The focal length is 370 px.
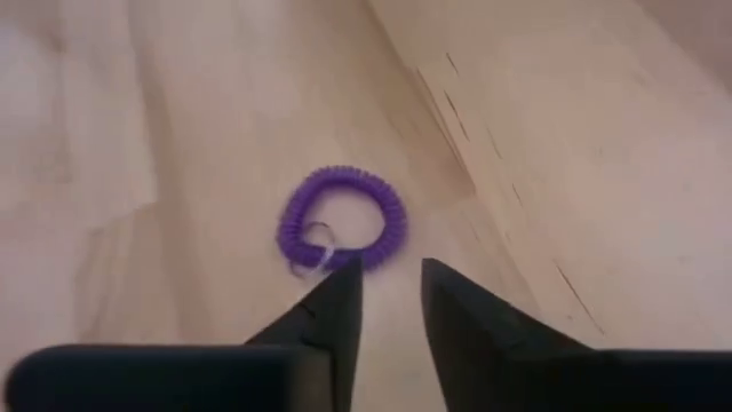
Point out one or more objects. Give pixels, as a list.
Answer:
- purple coil band (341, 220)

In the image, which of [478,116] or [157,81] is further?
[157,81]

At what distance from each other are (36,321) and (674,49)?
1.033ft

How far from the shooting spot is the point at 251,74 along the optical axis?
7.88 inches

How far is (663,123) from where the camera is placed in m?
0.152

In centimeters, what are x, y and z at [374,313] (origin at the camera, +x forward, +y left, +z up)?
(14.5, -0.5, -4.1)

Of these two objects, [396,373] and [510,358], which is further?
[396,373]

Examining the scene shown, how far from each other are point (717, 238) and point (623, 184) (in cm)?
3.5

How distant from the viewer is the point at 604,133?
0.508 ft

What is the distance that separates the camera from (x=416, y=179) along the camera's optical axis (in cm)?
16.2

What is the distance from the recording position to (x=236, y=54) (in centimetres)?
20.8

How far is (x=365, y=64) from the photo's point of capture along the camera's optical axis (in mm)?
189

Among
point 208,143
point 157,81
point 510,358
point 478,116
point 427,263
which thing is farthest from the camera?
point 157,81

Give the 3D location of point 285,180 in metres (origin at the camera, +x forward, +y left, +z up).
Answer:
(0.173, 0.036, 0.014)

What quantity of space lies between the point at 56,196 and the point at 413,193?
7.35 inches

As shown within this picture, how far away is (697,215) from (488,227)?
0.249 ft

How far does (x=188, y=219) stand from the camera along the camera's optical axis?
17.5cm

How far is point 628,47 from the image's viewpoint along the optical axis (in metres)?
0.167
